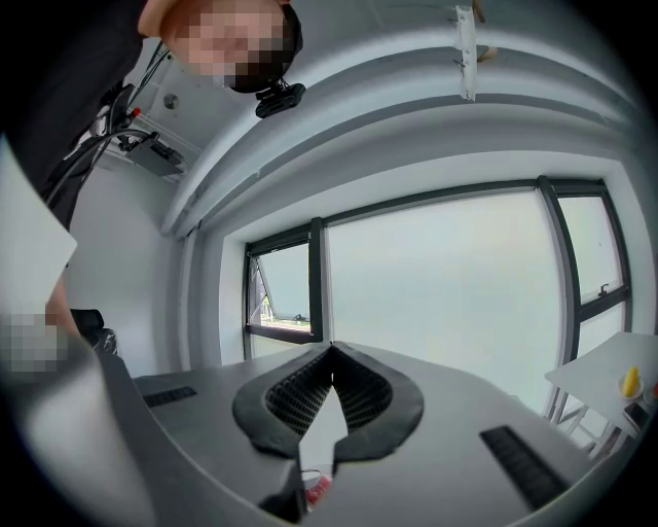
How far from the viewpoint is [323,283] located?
3.399ft

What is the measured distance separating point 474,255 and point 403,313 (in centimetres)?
53.1

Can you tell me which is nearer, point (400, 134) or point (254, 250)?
point (400, 134)

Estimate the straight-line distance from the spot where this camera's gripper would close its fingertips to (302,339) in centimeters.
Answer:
110.1

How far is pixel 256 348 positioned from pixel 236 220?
1.255 metres

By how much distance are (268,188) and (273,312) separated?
124.1cm

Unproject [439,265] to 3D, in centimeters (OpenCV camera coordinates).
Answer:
(62.1, 1.0, 78.2)

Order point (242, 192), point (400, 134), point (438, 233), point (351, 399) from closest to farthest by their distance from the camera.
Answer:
point (351, 399)
point (400, 134)
point (438, 233)
point (242, 192)

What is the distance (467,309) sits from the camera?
67.3cm

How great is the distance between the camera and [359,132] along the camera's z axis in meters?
0.670

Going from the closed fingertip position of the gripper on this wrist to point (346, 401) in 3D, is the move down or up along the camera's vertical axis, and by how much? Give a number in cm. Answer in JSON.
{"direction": "down", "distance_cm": 3.8}

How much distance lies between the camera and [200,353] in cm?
137.5

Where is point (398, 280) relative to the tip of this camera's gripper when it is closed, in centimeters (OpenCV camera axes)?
(41.0, 5.0, 77.4)

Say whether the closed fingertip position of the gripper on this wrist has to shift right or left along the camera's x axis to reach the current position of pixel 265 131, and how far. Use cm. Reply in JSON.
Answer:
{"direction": "left", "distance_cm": 33.8}

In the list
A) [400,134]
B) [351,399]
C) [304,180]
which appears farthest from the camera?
[304,180]

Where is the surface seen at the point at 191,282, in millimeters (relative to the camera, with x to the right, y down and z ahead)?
(-1666, 231, 1486)

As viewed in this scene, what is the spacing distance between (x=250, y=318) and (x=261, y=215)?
1011 millimetres

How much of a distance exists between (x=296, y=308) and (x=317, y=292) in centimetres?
55.5

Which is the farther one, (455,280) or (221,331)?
(221,331)

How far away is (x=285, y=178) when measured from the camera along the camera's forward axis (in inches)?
38.88

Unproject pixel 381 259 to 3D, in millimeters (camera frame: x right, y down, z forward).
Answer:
(321, -21, 946)

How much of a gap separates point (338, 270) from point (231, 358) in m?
1.310

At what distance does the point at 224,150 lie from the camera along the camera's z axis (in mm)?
648

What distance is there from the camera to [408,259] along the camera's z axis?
0.870m

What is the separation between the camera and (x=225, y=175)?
2.724 ft

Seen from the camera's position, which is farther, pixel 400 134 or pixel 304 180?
pixel 304 180

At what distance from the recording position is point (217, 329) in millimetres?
1178
